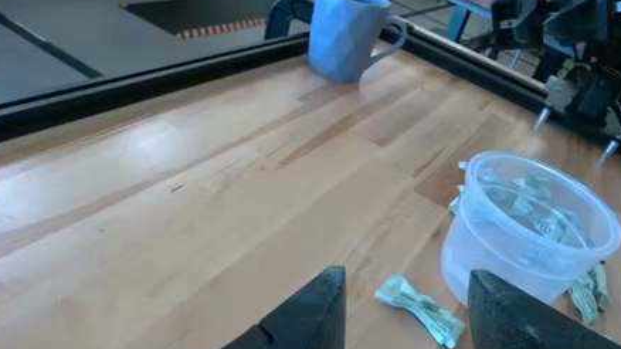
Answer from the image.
How far forward is the round plastic cup at [525, 236], measured from the fingertips along where the gripper points? Reply in plain English. -> About 16.6 centimetres along the axis.
Give the lateral move that would center the gripper on the round plastic cup at [525, 236]. Reply in plain English. -> 8.4 centimetres to the right or so.
